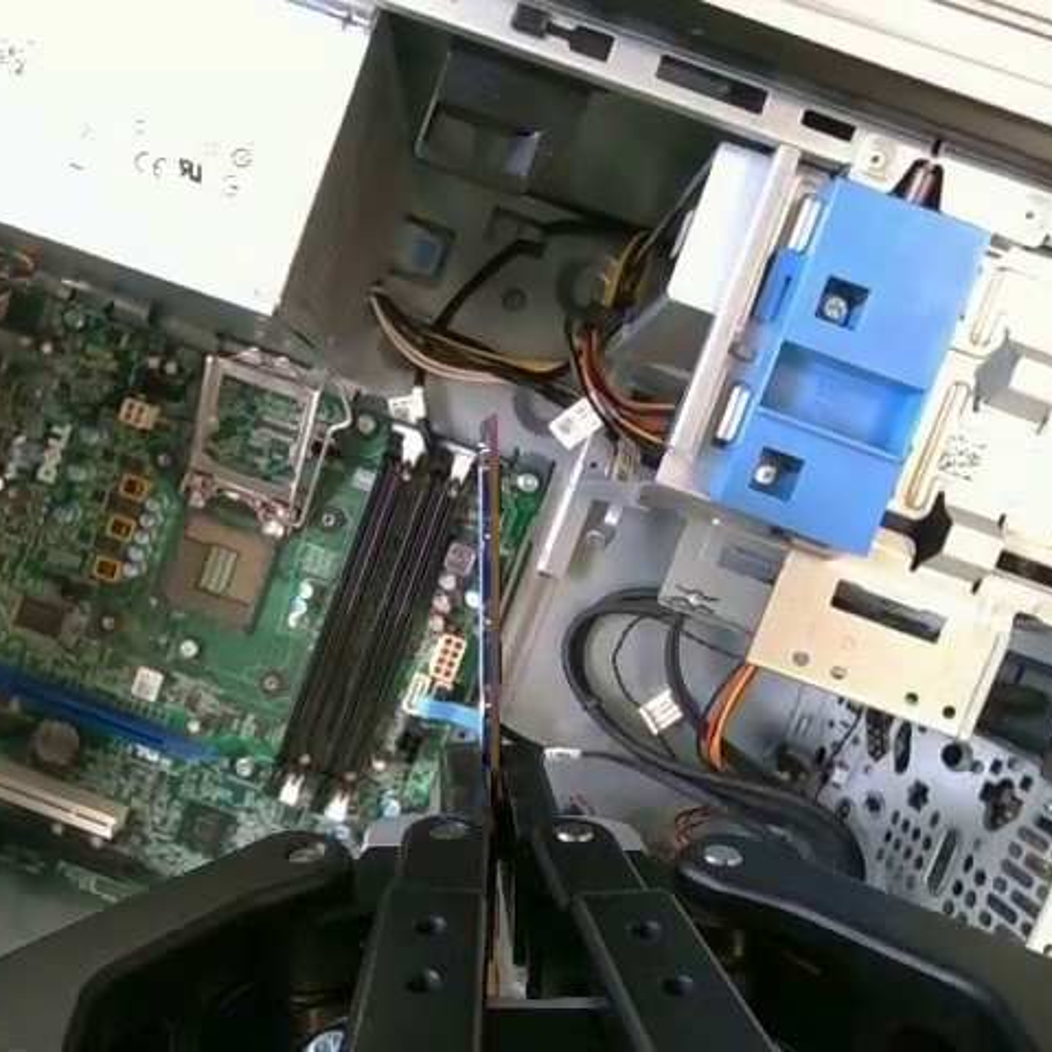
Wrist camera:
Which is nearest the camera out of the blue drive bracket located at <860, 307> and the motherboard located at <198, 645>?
the blue drive bracket

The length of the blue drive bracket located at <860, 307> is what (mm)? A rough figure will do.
approx. 82 millimeters

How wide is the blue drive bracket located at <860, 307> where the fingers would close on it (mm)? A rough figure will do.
approx. 43 millimeters

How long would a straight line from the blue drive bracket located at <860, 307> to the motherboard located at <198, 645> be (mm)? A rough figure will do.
approx. 281 millimeters

